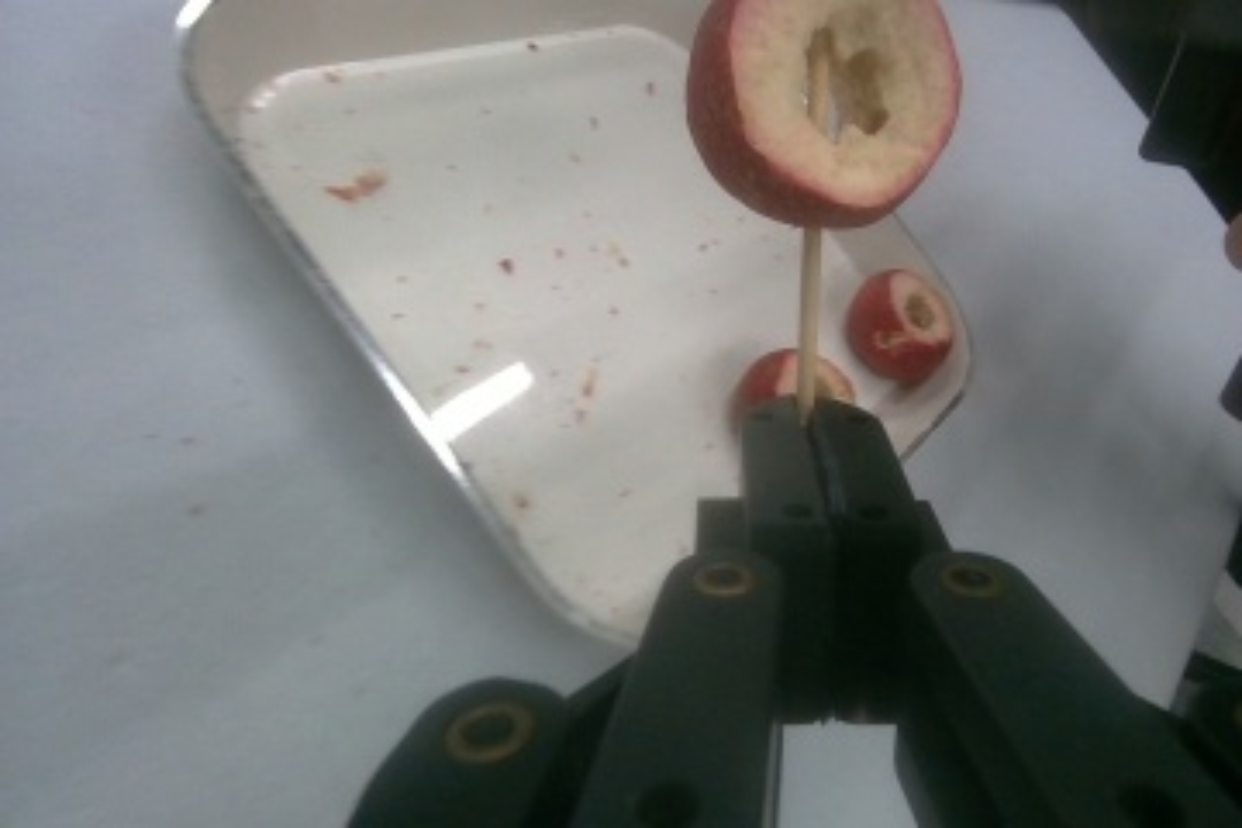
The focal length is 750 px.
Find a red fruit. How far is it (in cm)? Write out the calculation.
Location: (902, 319)
Edges: (861, 287), (939, 365)
Apparent size = √((939 - 861)² + (365 - 287)²) = 110 px
Actual size ≈ 3.0 cm
Distance = focal length · actual size / apparent size = 750 · 3.0 / 110 = 20.5 cm
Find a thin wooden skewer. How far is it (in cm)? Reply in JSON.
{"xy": [819, 50], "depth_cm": 7.2}
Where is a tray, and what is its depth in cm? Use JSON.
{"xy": [557, 288], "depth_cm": 16.4}
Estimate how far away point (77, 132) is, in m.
0.13
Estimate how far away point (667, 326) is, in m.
0.18
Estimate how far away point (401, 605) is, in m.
0.12
